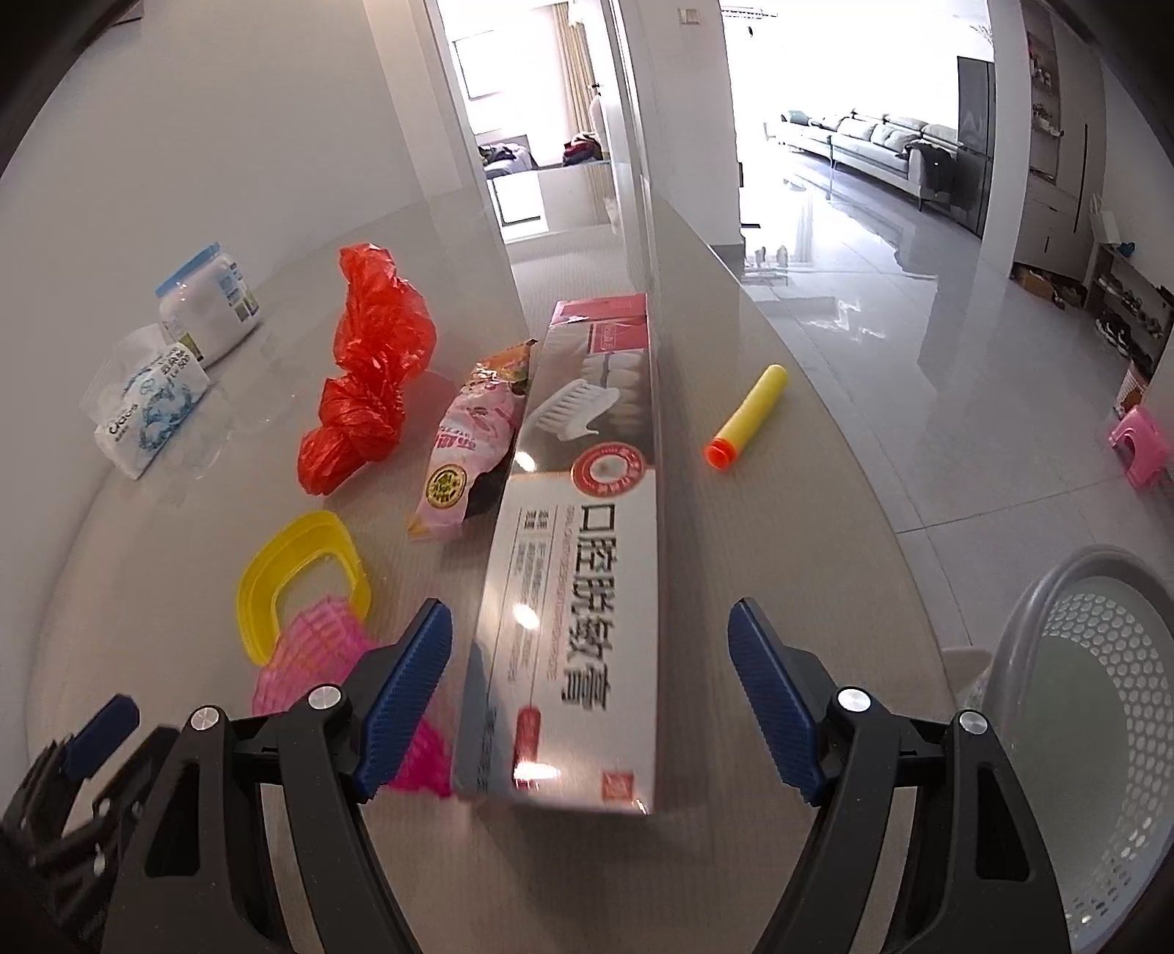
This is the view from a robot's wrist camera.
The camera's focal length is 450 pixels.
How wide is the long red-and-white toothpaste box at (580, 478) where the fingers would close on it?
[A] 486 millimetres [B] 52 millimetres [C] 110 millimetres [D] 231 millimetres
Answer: B
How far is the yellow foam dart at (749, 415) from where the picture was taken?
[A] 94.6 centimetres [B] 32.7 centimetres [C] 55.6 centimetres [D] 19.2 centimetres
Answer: D
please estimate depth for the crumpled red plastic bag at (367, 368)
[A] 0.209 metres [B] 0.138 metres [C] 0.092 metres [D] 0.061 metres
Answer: A
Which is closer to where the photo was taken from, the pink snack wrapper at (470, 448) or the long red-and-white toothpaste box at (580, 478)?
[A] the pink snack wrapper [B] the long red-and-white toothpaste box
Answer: B
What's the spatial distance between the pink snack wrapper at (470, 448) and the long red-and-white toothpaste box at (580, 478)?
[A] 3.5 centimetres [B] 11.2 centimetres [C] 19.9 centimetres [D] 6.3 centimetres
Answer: D
